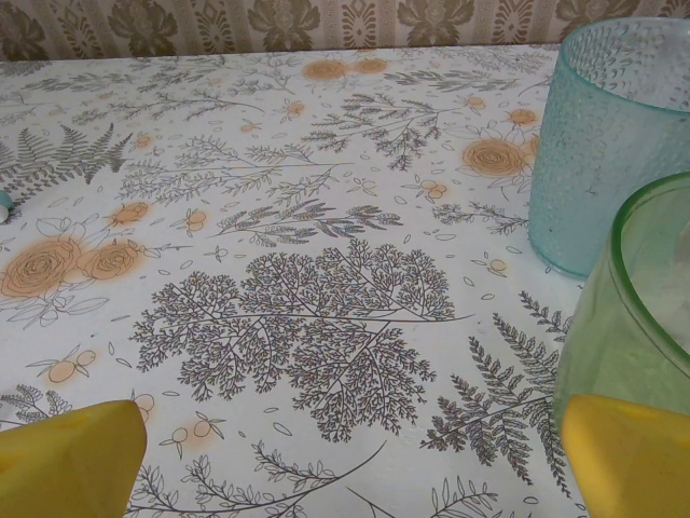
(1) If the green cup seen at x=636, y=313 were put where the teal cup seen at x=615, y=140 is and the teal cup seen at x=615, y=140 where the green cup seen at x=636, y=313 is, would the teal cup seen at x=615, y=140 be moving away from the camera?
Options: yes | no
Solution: no
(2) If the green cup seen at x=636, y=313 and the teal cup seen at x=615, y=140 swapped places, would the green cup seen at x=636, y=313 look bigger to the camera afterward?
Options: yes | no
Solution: no
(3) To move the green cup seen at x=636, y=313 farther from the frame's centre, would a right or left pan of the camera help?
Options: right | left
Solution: left
